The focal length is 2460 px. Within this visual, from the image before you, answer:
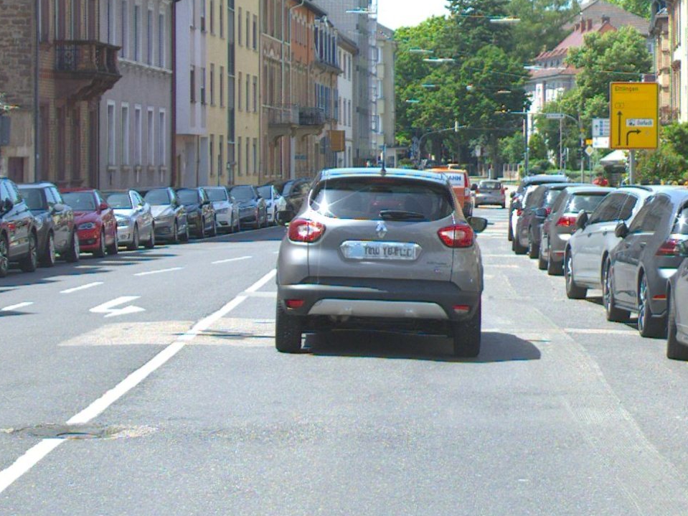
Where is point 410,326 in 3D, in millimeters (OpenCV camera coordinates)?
(559, 580, 20774)

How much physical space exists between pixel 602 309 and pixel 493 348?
22.1ft

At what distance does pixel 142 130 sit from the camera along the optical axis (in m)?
76.4

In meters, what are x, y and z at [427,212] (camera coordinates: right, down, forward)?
(0.68, -0.37, 19.96)

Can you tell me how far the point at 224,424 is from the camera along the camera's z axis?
14540 millimetres

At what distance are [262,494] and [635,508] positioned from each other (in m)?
1.76

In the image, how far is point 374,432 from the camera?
14.3 metres

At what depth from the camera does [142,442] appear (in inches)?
539

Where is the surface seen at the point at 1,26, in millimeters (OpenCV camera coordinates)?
(-7846, -5277, 56347)

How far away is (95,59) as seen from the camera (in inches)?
2623

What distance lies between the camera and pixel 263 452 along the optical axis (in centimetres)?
1332

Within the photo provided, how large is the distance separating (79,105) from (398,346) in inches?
1880

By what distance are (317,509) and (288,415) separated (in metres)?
4.13

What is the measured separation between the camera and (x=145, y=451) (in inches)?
521

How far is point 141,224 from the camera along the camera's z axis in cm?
5518

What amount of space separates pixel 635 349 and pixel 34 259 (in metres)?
19.4

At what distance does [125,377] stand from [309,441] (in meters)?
4.21

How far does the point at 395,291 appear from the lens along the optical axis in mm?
19886
